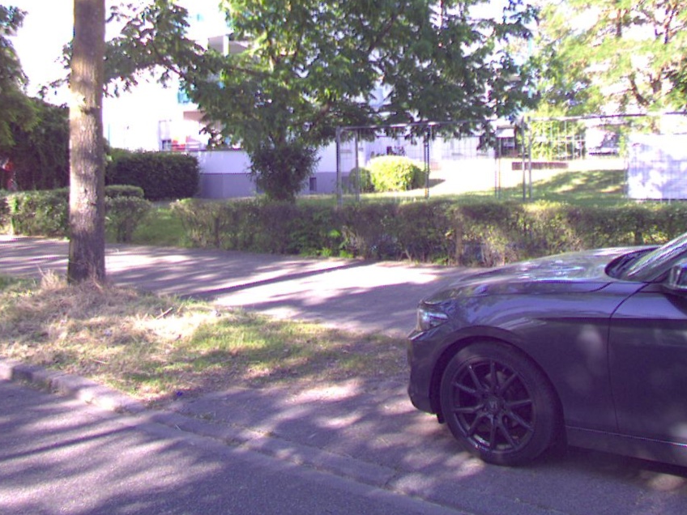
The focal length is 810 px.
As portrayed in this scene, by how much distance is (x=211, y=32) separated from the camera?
1216 inches

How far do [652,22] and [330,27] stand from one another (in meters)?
15.5

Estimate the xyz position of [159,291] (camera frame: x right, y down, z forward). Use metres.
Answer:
(-2.31, 0.41, 10.14)

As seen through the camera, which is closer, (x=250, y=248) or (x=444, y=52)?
(x=250, y=248)

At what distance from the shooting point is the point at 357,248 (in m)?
12.7

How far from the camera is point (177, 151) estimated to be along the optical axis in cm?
3266

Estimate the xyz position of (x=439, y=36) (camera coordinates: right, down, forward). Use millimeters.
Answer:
(1813, -4047, 14978)

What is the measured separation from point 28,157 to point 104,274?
18412 millimetres

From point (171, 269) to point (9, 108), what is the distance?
13.2m

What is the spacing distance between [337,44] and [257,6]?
6.48 feet

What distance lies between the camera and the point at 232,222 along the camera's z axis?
1438 centimetres

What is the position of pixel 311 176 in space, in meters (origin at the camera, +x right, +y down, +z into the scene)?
(-0.70, -1.68, 17.22)

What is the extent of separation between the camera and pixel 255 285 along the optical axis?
33.6ft

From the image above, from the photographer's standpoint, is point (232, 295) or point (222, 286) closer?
point (232, 295)

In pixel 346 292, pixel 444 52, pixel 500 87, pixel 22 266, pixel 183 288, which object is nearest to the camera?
pixel 346 292

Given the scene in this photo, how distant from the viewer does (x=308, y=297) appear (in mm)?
9375

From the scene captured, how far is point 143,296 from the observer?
9.21 m

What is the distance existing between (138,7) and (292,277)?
256 inches

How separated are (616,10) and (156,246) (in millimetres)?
18468

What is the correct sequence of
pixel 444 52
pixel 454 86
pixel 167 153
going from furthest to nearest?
pixel 167 153 > pixel 454 86 > pixel 444 52

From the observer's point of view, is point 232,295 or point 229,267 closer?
point 232,295

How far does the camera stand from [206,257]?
44.0 feet

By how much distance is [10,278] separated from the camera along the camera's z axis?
1112 cm
